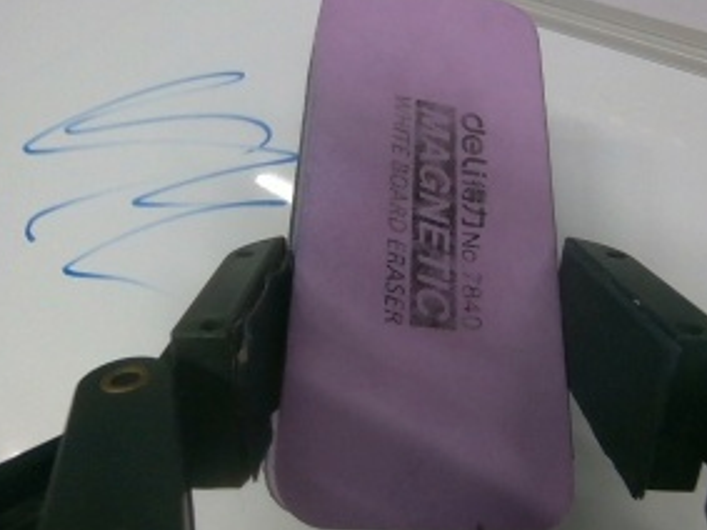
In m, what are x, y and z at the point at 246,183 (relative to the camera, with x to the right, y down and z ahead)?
(-0.035, -0.027, 0.179)

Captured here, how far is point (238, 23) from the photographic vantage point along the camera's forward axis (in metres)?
0.213

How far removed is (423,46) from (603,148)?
0.084 m

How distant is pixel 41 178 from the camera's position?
0.636ft

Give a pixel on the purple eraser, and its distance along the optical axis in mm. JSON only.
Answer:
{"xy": [423, 241], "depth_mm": 93}

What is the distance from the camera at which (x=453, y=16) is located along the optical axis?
11.5 cm

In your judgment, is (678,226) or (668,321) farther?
(678,226)

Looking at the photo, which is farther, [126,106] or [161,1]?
[161,1]

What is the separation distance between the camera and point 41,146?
0.201 m

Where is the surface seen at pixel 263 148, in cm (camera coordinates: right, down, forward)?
(-3.0, -3.9, 18.4)

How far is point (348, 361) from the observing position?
8.6 cm

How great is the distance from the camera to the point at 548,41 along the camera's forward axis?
0.185m

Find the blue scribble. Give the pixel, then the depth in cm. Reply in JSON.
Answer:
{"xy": [151, 178], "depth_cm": 18.6}

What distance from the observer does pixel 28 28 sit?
0.763 feet

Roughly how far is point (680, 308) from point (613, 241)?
0.086 m

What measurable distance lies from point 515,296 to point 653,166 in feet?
0.322

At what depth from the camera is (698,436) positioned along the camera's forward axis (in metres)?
0.069

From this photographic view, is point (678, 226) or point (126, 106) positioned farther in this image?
point (126, 106)

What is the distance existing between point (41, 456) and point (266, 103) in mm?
151
